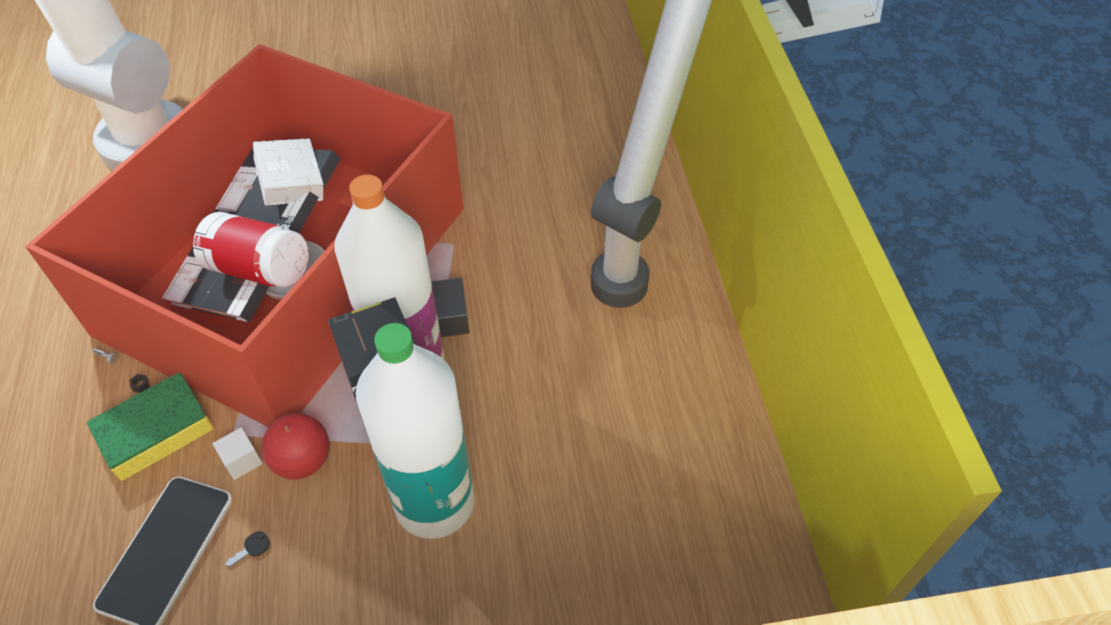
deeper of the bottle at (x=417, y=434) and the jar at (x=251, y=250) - The jar.
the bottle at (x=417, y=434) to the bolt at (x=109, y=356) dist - 0.52 m.
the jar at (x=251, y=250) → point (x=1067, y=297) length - 2.06 m.
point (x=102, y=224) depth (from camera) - 1.06 m.
